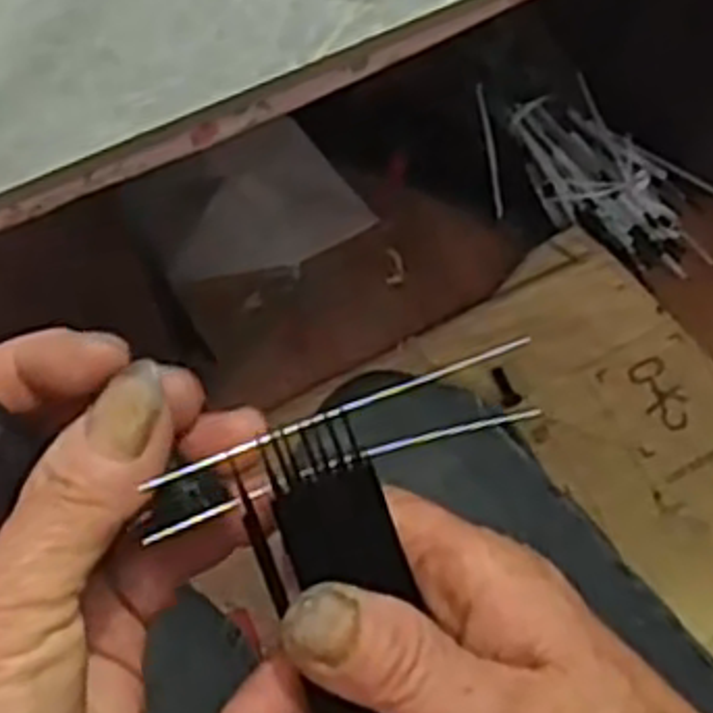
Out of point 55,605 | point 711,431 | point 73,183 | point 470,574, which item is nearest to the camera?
point 55,605

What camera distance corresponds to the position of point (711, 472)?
1.129 metres

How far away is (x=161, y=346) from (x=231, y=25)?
2.521ft

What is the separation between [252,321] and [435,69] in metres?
0.310

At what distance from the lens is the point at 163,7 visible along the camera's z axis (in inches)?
14.94

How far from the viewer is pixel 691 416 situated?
113.9 cm

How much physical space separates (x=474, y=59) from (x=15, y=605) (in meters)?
1.012

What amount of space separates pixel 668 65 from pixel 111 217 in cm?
50.3

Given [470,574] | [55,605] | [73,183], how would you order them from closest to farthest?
[55,605], [470,574], [73,183]

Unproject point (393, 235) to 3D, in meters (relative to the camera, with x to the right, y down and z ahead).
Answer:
(0.037, -0.121, 1.189)

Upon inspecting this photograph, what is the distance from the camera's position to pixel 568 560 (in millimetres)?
506

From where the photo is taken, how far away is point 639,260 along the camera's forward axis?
1142 mm

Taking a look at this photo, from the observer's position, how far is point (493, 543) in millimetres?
286

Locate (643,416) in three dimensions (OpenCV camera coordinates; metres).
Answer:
(0.268, 0.055, 1.135)

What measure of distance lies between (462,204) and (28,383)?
0.940m

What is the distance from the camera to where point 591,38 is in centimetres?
110.8

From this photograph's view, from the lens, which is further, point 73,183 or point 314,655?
point 73,183

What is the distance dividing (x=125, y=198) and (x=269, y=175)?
13.4 cm

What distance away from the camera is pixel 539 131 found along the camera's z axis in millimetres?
1168

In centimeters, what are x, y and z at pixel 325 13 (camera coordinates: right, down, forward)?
(-1.0, -11.2, 38.0)

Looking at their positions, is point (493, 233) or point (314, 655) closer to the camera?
point (314, 655)

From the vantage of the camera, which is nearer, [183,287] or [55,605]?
[55,605]

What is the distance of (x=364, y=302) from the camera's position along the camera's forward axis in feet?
3.848
